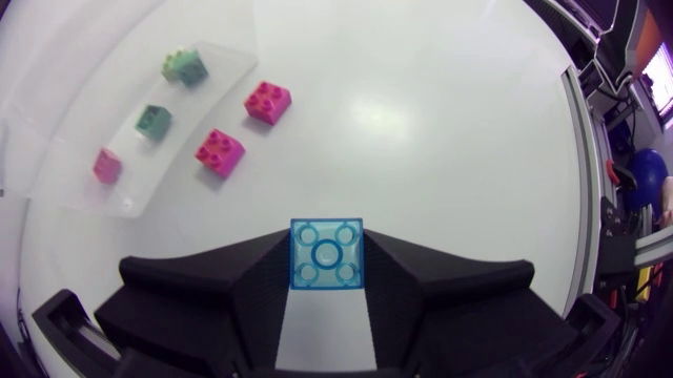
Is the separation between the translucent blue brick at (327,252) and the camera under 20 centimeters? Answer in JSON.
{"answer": true}
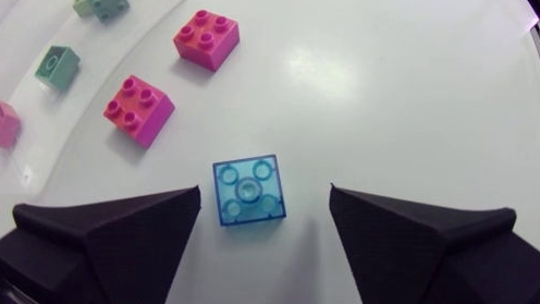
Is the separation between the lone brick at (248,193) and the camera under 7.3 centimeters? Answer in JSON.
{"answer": false}
